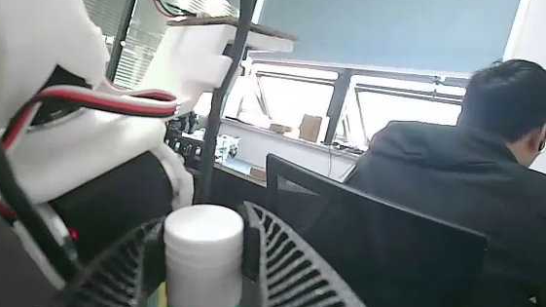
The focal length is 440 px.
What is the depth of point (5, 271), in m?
0.443
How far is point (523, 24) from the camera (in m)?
2.211
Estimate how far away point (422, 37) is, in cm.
254.4
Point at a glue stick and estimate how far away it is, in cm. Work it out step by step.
Position in the image: (203, 306)
Endpoints: (166, 293), (241, 293)
Size in pixels = 241 − 166 = 75 px
True size ≈ 2.1 cm
Depth = focal length × true size / size in pixels = 440 × 2.1 / 75 = 12.3 cm
